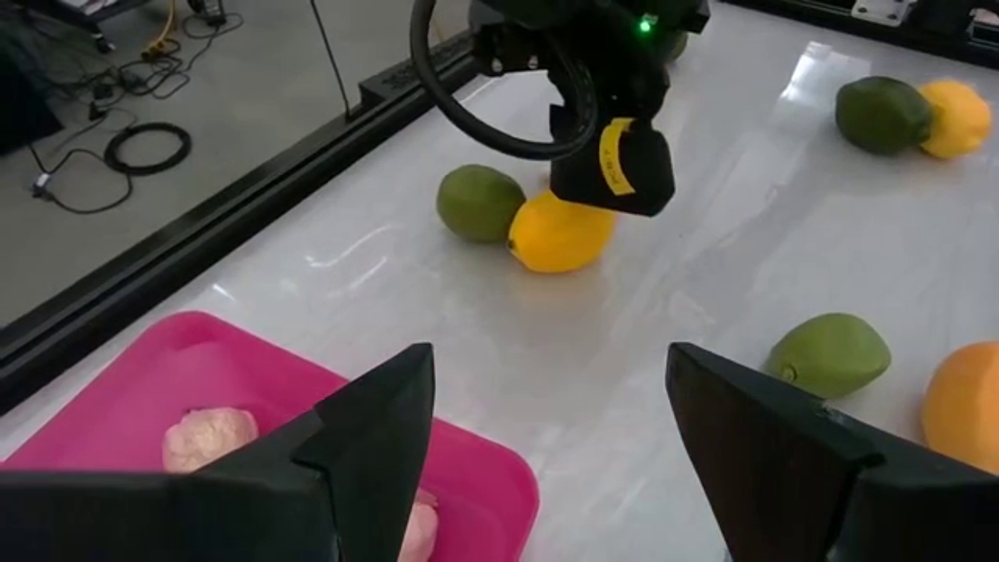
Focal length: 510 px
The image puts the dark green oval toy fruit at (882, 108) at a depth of 39.6 cm.
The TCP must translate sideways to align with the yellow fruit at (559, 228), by 2.3 cm right.
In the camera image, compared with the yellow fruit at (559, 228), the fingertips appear lower.
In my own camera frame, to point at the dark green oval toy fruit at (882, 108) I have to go up.
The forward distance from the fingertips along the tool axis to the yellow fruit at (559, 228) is 20.5 cm.
